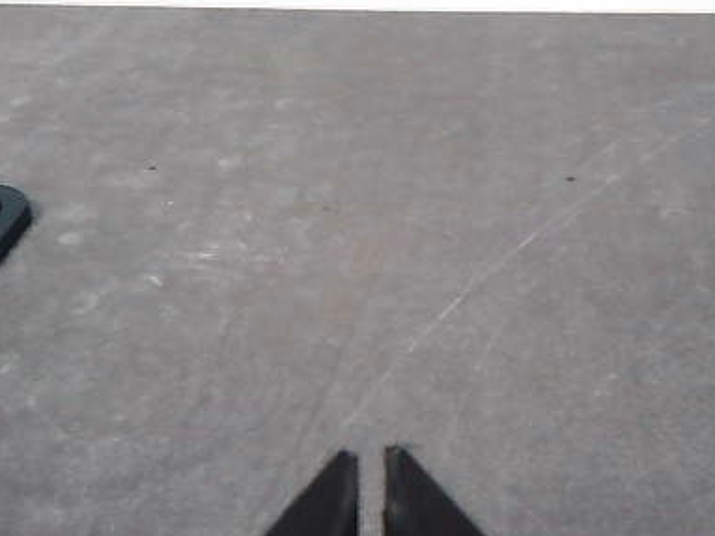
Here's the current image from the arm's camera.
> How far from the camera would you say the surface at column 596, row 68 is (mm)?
586mm
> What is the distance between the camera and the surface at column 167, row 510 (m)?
0.267m
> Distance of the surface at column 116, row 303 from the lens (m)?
0.360m
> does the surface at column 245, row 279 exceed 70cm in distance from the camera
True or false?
false
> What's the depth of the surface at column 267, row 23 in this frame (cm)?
67.2cm
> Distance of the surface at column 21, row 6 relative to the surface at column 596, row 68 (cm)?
47.3cm
